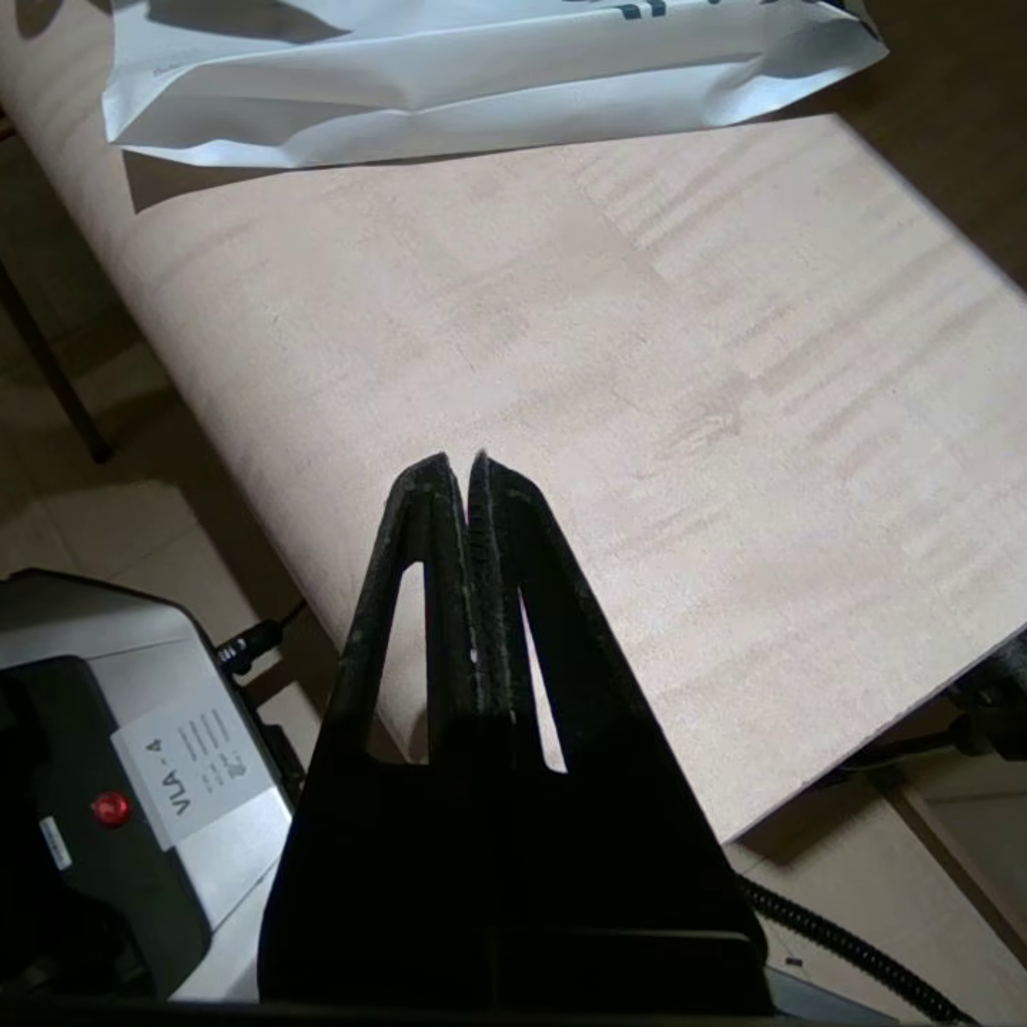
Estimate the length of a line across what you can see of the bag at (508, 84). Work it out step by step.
Actual span ≈ 21.8 cm
Endpoints: (106, 84), (832, 84)
Apparent span = 832 - 106 = 726 px
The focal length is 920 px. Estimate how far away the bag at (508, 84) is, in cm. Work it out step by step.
Distance from the camera = focal length · actual span / apparent span = 920 · 21.8 / 726 = 27.6 cm
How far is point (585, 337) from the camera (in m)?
0.261
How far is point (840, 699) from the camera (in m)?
0.223
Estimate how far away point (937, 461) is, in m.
0.243
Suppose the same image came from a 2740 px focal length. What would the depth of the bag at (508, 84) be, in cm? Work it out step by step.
Distance from the camera = focal length · actual span / apparent span = 2740 · 21.8 / 726 = 82.3 cm
